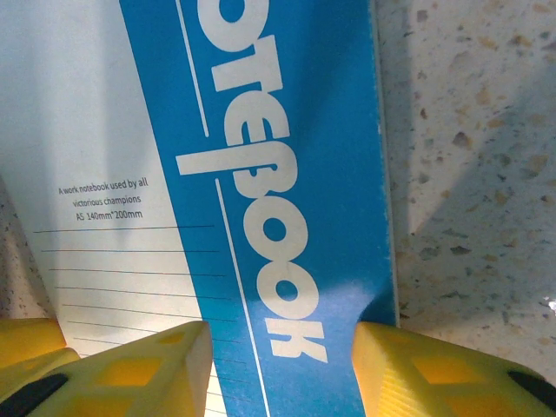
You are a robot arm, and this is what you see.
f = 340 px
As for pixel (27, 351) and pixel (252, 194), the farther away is pixel (27, 351).
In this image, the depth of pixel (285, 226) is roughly 9 centimetres.
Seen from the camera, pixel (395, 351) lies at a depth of 7 centimetres.
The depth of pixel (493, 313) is 8 centimetres.
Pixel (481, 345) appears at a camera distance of 8 centimetres.
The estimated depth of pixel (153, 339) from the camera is 8 centimetres.
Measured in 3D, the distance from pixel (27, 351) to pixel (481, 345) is 17 centimetres.
